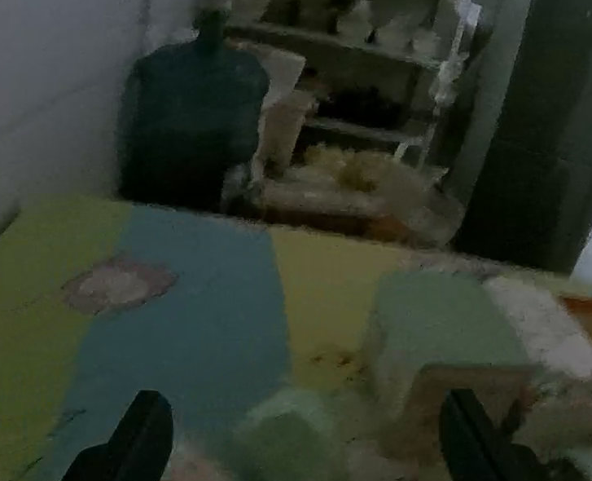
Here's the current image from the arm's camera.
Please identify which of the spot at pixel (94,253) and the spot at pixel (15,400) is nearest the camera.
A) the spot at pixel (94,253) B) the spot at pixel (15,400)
B)
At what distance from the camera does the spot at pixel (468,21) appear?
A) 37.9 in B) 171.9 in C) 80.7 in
C)
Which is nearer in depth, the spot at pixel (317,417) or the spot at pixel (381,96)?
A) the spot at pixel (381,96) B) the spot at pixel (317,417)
B)
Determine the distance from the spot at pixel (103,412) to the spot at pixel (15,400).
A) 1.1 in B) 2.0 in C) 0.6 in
B)
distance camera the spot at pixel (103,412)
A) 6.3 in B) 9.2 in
B)
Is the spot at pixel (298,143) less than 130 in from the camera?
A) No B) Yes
B)
